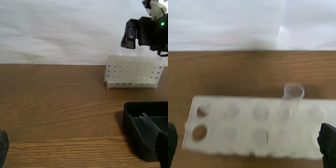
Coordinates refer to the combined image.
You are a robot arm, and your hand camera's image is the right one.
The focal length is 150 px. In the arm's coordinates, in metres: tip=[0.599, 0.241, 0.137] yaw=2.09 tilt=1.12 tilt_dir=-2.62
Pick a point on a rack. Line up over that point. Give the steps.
Rack: pixel (238, 133)
Spot straight below the gripper: (252, 144)
Offset right in the picture: about -0.015 m
Offset up in the picture: about 0.010 m
Picture right, in the arm's axes = (cos(yaw), sin(yaw)) = (cos(2.09), sin(2.09)) = (-0.496, 0.868)
Picture up, in the arm's axes = (-sin(yaw), cos(yaw)) = (-0.868, -0.496)
Move = offset right * picture right + offset up * picture up = -0.015 * (-0.496, 0.868) + 0.010 * (-0.868, -0.496) = (-0.001, -0.018) m
Goal = tip + move = (0.599, 0.241) + (-0.001, -0.018) = (0.598, 0.223) m
Length of the move = sqrt((-0.001)^2 + (-0.018)^2) = 0.018 m
Lined up before moving (within 0.02 m)? 0.018 < 0.02, so yes
